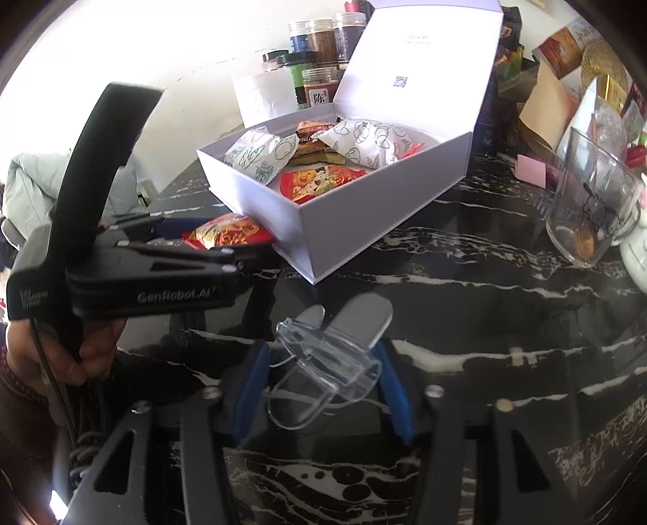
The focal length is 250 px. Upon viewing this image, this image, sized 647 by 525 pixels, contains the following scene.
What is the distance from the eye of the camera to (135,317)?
86 millimetres

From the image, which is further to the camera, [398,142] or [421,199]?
[398,142]

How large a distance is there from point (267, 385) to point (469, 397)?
0.108 meters

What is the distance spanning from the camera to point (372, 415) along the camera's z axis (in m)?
0.107

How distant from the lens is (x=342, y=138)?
0.230m

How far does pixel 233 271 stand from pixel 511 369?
6.29 inches

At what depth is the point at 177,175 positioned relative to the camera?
671 millimetres

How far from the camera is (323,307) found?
0.496 feet

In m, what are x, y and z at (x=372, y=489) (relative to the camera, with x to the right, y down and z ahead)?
(0.024, 0.096, 0.082)

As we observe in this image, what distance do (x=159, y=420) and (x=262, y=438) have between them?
2.20 inches

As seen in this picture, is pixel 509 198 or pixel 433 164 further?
pixel 509 198

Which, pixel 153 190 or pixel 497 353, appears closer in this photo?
pixel 497 353

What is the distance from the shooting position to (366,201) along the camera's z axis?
0.494 ft

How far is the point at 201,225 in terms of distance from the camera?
198 mm

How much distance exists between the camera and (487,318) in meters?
0.129

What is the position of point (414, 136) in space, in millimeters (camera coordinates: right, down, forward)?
(114, -175, 251)

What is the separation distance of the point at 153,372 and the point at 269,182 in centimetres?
20.3
